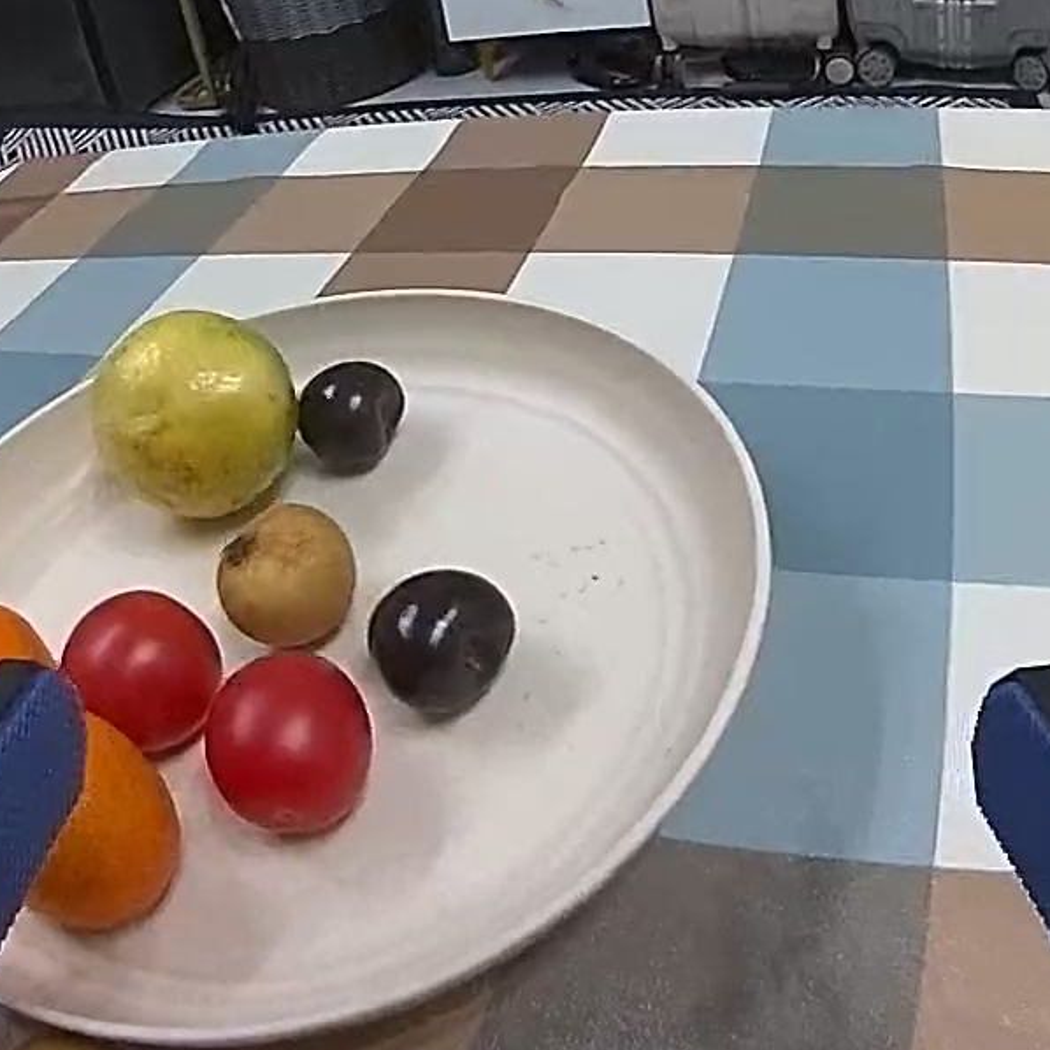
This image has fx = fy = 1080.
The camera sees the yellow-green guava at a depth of 9 inches.
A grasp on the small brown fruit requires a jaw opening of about 1 inch.
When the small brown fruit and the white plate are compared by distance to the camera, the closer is the small brown fruit.
